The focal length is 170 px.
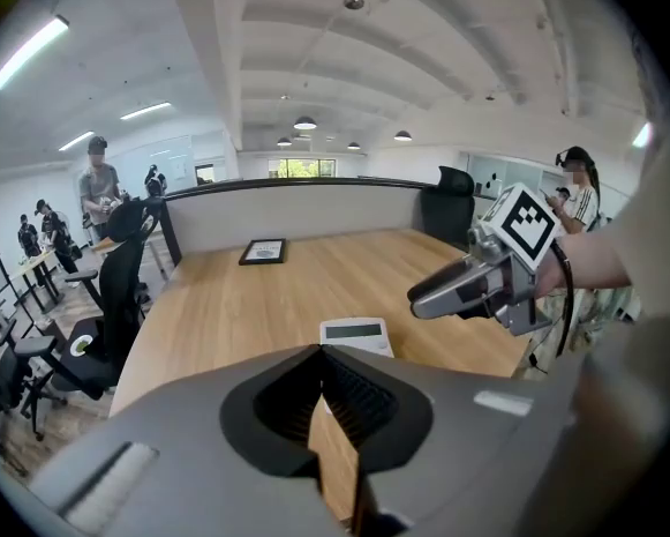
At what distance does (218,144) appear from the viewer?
339.5 cm

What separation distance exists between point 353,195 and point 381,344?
27.68 inches

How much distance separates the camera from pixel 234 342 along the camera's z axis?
0.293m

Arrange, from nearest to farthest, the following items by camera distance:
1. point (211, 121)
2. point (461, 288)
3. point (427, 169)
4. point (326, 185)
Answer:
1. point (461, 288)
2. point (326, 185)
3. point (211, 121)
4. point (427, 169)

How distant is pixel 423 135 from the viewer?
14.180ft

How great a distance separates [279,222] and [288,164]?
18.480 ft

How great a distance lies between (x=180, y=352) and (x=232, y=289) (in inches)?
8.45

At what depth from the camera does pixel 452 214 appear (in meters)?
1.023

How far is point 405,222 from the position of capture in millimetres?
1007

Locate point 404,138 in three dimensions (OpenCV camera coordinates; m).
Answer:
(2.089, -3.815, 4.231)

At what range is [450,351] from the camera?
30.1cm

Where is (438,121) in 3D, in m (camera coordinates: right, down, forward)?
(3.071, -4.193, 3.717)

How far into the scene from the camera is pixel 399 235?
2.946 ft

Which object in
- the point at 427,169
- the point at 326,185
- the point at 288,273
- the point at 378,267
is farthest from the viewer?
the point at 427,169

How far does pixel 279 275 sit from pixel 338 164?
5960 mm

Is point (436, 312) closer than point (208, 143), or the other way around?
point (436, 312)

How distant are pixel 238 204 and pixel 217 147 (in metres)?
4.866

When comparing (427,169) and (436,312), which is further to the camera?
(427,169)

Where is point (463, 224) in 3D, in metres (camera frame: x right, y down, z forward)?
(0.909, -0.304, 1.068)

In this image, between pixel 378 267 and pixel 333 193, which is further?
pixel 333 193

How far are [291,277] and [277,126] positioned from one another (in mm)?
6489

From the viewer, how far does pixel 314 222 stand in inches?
30.62

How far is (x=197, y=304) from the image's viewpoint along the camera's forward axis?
36.6 cm
